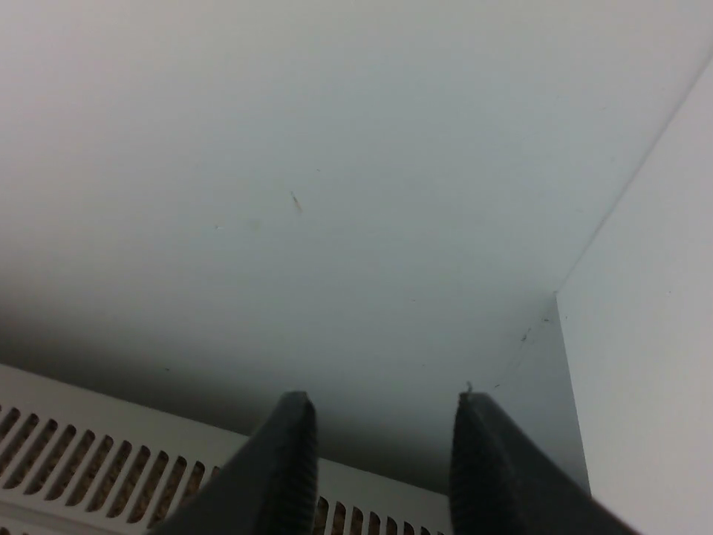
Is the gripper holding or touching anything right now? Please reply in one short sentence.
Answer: No, the gripper doesn't appear to be holding anything.
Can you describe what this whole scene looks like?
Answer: The view shows plain, pale surfaces meeting at a corner, with a few small dark marks on them. Along the bottom is a light-coloured panel with rows of rounded slots, and something brownish shows through the slots. Two dark, blurry gripper fingers poke up from the bottom edge.
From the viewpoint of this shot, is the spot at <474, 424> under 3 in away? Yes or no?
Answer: No
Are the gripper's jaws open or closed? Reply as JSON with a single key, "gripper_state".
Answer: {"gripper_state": "open"}
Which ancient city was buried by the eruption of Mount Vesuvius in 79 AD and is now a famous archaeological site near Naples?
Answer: Pompeii
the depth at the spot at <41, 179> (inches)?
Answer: 24.4 in
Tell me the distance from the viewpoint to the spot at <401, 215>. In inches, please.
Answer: 23.8 in
